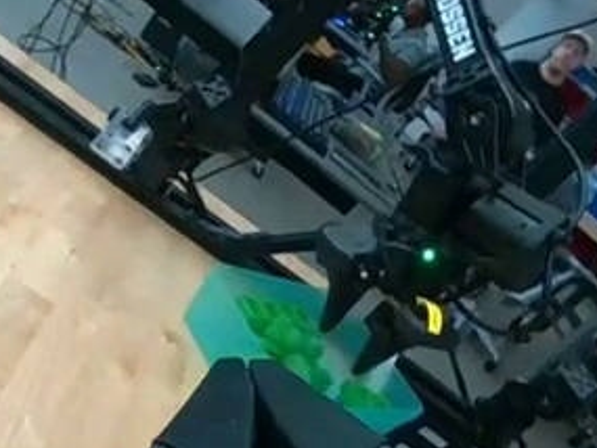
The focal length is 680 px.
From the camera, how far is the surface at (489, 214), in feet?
about 1.9 feet

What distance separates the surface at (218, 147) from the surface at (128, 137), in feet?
about 0.4 feet

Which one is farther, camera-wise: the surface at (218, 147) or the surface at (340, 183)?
the surface at (340, 183)

